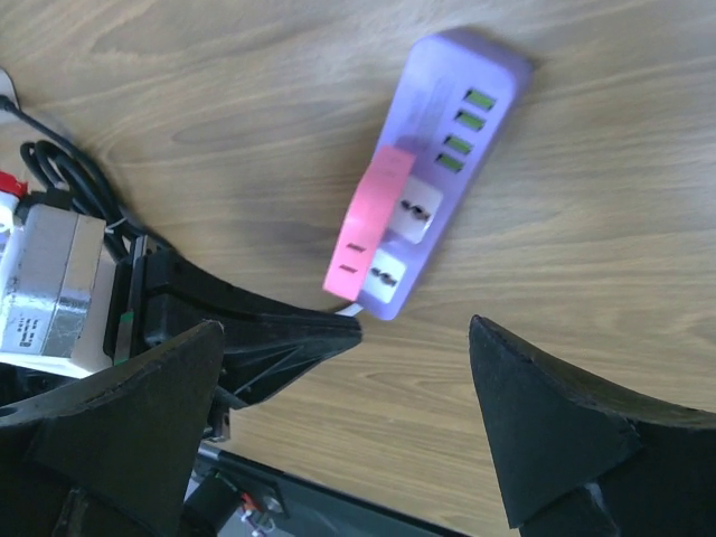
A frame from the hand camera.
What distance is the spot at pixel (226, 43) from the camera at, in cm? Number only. 26.6
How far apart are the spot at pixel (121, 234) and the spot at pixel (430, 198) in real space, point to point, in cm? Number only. 31.8
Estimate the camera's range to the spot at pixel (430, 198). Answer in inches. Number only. 8.4
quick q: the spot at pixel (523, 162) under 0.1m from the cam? No.
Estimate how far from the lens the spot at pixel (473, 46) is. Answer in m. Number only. 0.183
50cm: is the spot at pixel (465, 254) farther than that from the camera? No.
